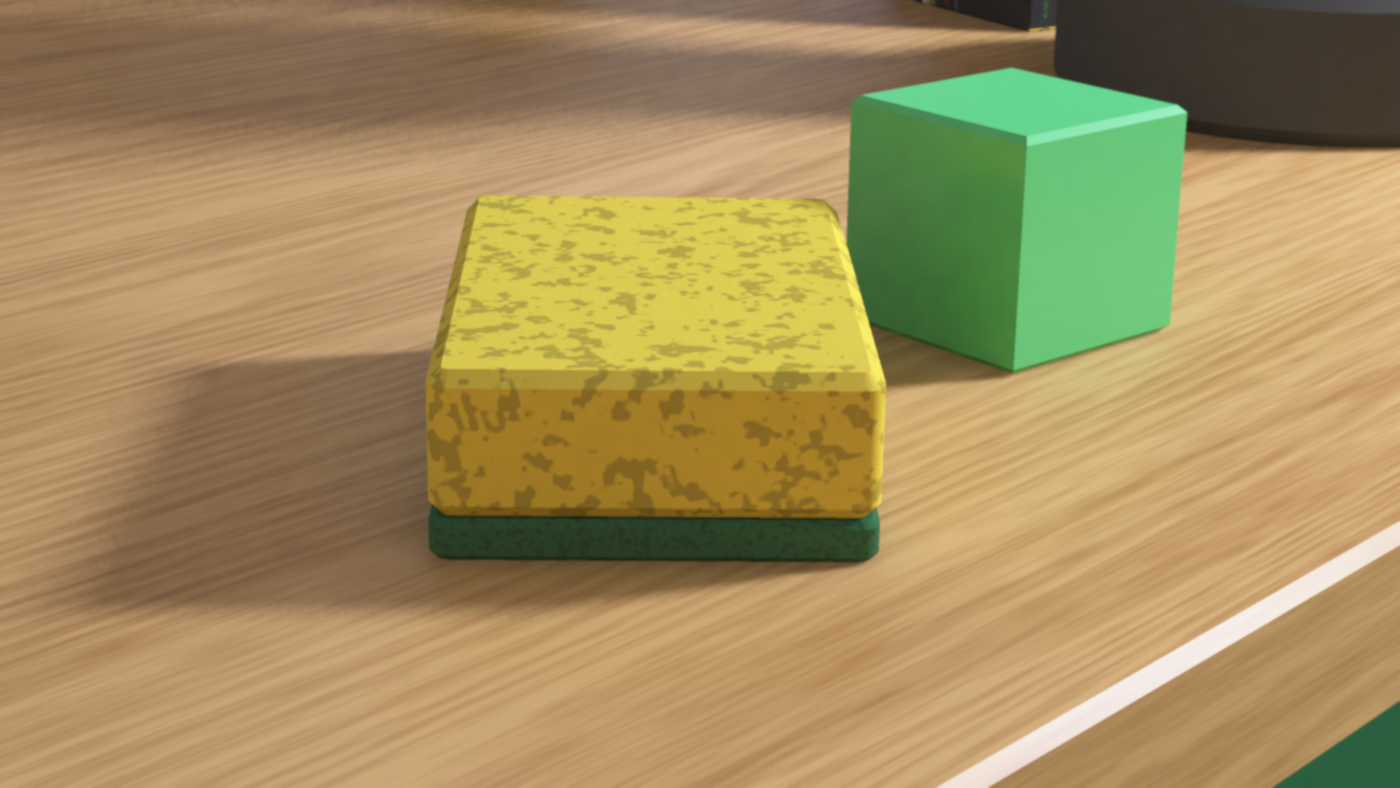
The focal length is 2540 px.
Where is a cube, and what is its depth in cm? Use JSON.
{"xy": [1014, 215], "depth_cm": 40.7}
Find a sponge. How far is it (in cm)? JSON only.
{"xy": [654, 385], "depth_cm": 33.1}
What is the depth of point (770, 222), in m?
0.40
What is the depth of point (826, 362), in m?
0.34
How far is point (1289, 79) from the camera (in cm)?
56.4
